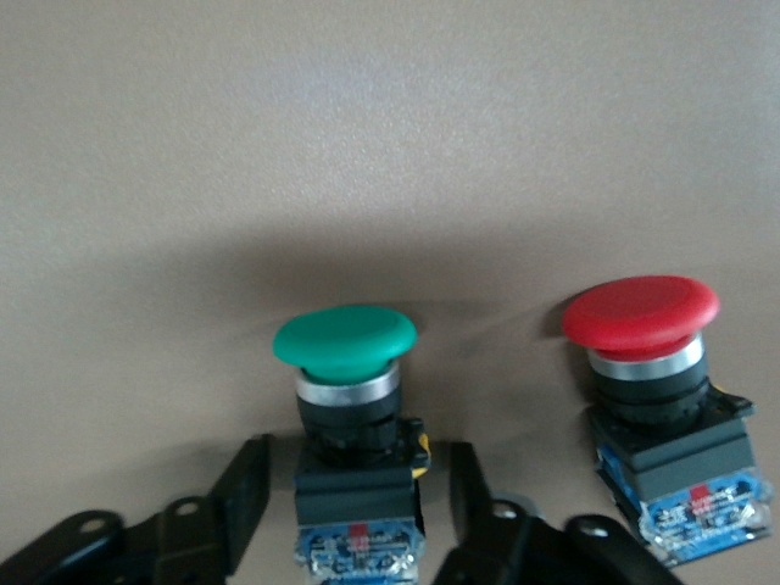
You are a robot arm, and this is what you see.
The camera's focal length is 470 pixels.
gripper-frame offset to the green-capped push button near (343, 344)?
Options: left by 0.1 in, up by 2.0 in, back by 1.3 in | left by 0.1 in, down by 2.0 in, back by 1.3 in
left by 0.1 in, up by 2.0 in, back by 1.3 in
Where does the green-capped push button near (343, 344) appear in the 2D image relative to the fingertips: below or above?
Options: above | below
above
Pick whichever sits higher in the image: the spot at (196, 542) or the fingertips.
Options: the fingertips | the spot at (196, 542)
the fingertips
